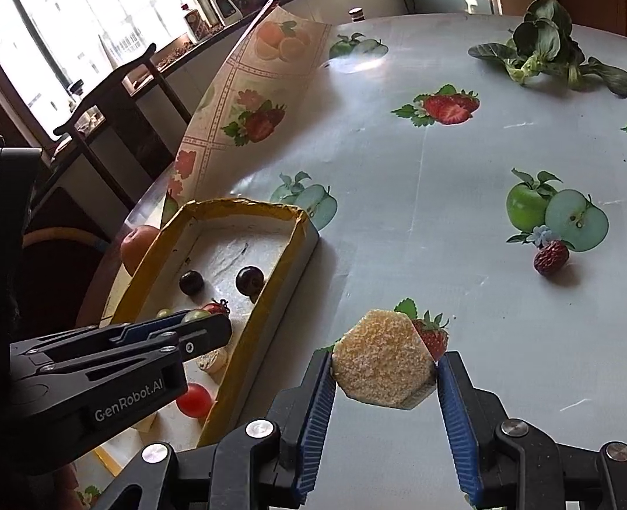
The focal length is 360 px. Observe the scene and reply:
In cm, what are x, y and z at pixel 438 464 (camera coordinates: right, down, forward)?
(7.3, 13.2, 18.7)

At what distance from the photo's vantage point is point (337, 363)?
120 millimetres

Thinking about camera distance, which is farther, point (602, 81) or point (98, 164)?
point (98, 164)

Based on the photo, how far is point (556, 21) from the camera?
0.292m

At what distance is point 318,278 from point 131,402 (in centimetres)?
23.4

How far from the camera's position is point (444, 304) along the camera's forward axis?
256mm

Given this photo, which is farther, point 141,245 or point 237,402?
point 141,245

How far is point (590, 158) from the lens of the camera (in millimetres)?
254

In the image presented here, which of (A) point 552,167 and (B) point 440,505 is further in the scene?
(A) point 552,167

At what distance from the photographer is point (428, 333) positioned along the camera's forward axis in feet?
0.815

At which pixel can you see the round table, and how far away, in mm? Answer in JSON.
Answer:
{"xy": [491, 194], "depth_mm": 284}

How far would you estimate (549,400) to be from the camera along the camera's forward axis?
0.578ft

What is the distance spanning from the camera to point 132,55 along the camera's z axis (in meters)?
1.132

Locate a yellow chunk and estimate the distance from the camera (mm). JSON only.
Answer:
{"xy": [384, 367], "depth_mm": 113}

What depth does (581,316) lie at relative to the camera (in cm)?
19.7

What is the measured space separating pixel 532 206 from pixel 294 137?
293 millimetres

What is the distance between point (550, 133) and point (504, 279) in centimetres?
17.2

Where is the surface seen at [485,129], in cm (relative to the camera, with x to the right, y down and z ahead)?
(16.8, -12.9, 31.7)

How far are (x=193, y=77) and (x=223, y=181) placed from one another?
1012 mm
